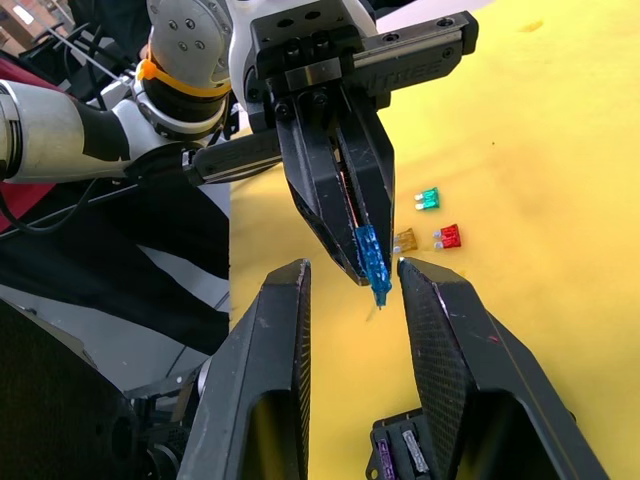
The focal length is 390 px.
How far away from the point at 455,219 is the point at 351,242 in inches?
8.86

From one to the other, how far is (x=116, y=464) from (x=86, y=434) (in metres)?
0.036

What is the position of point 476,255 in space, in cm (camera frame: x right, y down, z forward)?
(11.2, 1.1, 27.9)

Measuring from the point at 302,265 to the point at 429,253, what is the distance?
216 mm

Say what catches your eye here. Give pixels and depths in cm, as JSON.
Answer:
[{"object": "green fuse", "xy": [427, 198], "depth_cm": 31.8}, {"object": "yellow fuse", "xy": [405, 241], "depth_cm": 30.6}, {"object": "red fuse", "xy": [449, 237], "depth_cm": 28.6}]

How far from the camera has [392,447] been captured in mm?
204

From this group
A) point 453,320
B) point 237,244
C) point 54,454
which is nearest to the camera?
point 453,320

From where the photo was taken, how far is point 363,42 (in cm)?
14.0

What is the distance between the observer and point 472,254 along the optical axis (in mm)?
280

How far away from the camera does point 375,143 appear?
0.123 meters

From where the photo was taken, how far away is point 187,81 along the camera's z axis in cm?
26.0

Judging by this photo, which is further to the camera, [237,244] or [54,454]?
[237,244]

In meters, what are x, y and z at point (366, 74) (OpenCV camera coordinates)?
(0.017, -0.059, 0.141)

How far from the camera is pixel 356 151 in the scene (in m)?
0.121

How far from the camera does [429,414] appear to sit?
3.22 inches

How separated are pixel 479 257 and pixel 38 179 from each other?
31.8 cm

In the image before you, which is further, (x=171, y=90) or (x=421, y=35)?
(x=171, y=90)

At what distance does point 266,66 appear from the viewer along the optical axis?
13.2cm
